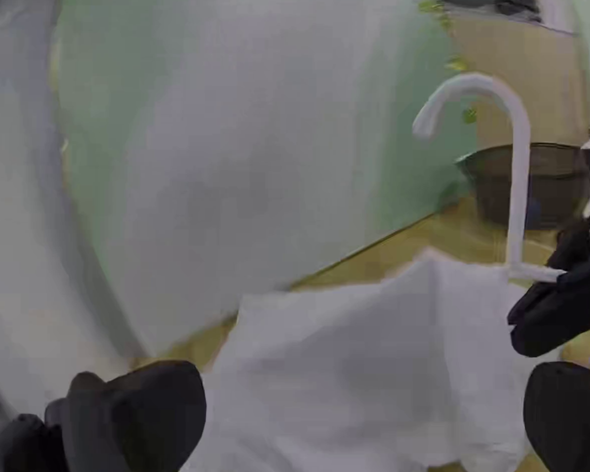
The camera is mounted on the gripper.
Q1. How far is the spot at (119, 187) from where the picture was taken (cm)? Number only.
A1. 54.1

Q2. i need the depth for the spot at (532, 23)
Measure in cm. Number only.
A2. 77.7

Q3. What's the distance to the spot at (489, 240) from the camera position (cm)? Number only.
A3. 53.7

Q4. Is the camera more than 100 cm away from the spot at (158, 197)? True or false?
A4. false

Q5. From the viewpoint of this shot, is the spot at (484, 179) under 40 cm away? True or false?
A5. false

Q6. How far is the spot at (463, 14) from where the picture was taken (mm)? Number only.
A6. 712

